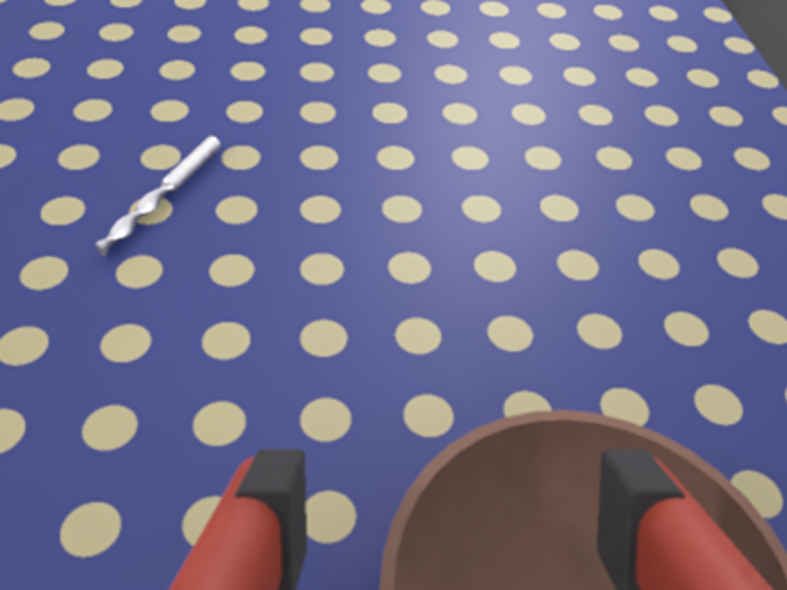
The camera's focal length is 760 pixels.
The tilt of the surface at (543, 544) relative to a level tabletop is 0°.
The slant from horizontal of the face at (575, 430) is 76°.
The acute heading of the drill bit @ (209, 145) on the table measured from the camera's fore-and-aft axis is 21°.
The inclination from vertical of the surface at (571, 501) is 52°.
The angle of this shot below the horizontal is 48°.
